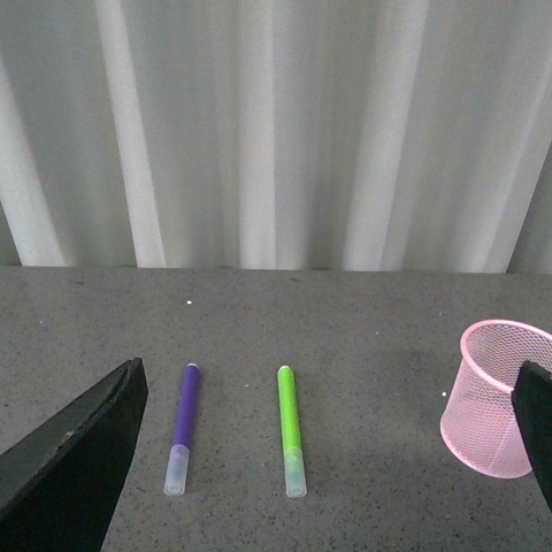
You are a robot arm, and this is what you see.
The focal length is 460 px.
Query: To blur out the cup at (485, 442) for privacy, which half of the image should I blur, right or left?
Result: Right
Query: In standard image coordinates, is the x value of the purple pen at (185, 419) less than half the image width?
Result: Yes
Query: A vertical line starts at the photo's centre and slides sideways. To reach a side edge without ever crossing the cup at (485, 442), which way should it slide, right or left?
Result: Left
